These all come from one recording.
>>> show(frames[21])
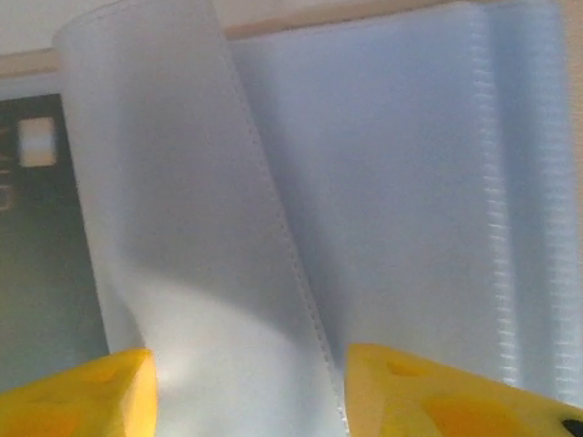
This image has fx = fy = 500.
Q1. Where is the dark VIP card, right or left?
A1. left

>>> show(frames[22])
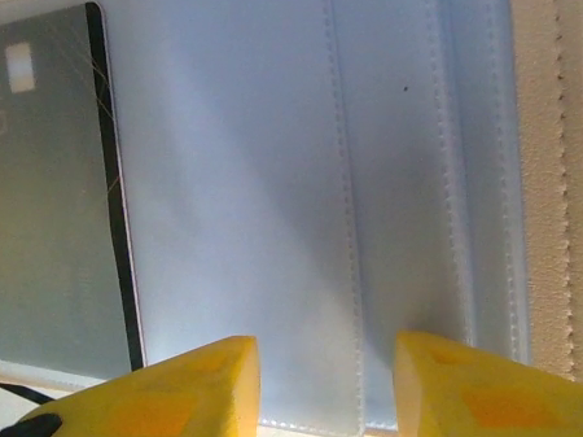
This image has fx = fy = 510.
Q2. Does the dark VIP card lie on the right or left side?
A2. left

